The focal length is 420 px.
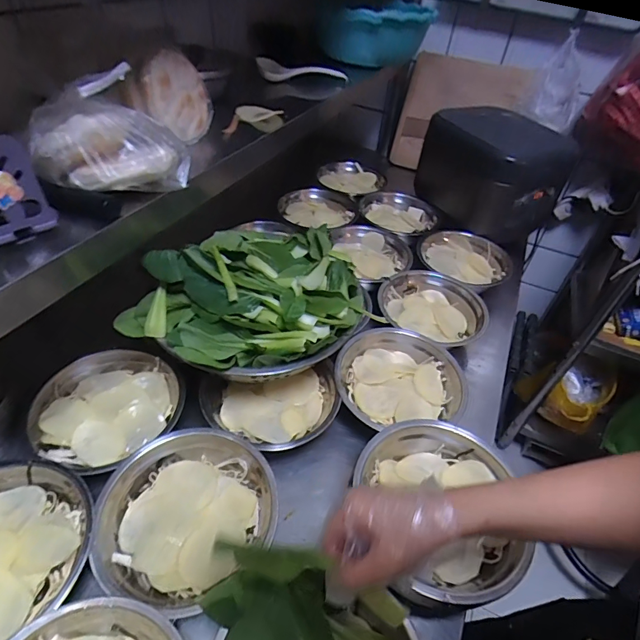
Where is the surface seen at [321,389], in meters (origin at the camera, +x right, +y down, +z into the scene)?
(0.002, 0.104, 0.623)

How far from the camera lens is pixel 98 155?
42.1 centimetres

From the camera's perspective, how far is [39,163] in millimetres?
421

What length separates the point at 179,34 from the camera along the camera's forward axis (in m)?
0.842

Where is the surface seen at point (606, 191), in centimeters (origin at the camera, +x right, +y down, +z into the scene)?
(77.0, -34.6, 112.0)

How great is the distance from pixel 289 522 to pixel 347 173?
2.932ft

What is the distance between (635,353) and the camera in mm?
1058

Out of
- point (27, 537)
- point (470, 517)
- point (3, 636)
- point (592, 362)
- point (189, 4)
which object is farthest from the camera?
point (592, 362)

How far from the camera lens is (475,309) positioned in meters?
0.767

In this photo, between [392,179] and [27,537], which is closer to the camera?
[27,537]

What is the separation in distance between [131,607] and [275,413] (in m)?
0.261

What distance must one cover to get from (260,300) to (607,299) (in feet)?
2.881

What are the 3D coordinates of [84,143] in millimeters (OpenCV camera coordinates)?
(-236, -177, 418)

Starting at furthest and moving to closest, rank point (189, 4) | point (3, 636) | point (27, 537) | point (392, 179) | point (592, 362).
1. point (392, 179)
2. point (592, 362)
3. point (189, 4)
4. point (27, 537)
5. point (3, 636)

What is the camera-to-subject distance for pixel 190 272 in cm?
51.5

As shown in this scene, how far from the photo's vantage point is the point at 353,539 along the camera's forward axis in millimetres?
334

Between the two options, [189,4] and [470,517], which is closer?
[470,517]

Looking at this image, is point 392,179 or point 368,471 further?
point 392,179

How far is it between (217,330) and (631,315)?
1.078 meters

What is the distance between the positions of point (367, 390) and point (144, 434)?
308 millimetres

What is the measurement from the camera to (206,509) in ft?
1.539

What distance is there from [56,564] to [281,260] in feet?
1.416

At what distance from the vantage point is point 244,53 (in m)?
0.847
